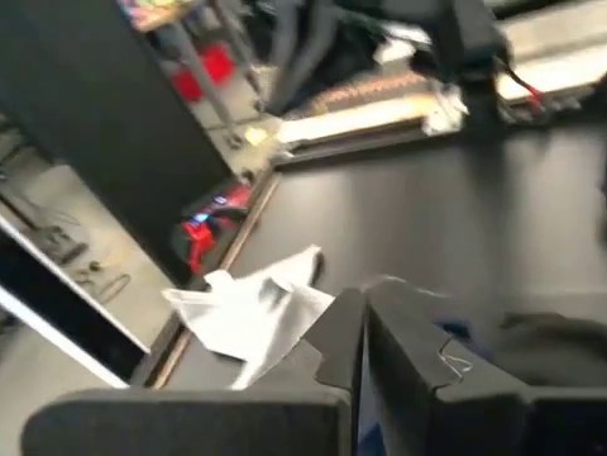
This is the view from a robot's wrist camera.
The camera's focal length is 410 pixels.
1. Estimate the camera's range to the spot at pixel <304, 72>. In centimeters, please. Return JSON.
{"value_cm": 28.0}
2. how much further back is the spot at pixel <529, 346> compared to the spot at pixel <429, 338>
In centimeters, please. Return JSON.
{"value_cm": 21.0}
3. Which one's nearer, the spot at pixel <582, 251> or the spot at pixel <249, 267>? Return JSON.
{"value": "spot at pixel <582, 251>"}
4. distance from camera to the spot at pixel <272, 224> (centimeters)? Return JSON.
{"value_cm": 64.1}
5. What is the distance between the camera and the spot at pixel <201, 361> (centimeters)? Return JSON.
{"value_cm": 48.7}
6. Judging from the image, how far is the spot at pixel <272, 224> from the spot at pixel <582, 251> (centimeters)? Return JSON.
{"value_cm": 41.2}
